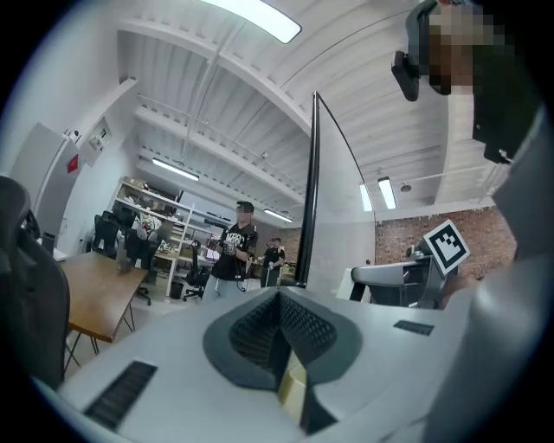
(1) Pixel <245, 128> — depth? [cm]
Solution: 195 cm
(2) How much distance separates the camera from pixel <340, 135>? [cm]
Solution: 48 cm
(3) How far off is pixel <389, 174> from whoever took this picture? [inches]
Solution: 86 in
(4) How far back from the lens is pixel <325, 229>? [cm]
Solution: 25 cm
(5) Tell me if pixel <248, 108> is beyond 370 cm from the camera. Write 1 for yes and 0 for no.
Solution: 0
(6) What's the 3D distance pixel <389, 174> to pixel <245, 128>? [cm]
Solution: 298 cm
